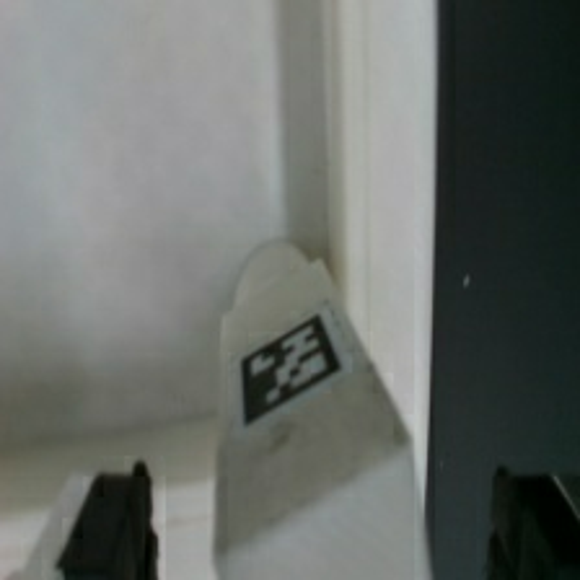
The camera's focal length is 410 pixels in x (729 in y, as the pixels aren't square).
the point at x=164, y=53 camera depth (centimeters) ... 13
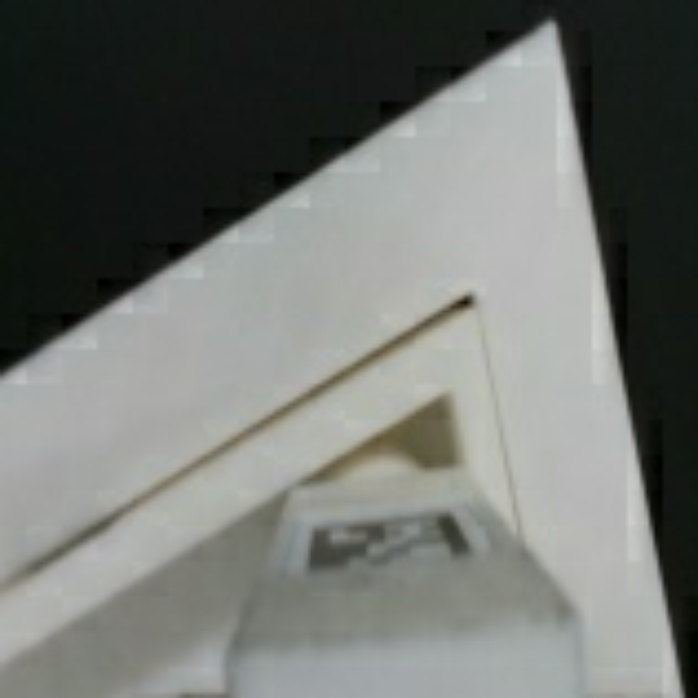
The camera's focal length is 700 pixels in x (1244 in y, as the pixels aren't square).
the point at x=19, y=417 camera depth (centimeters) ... 12
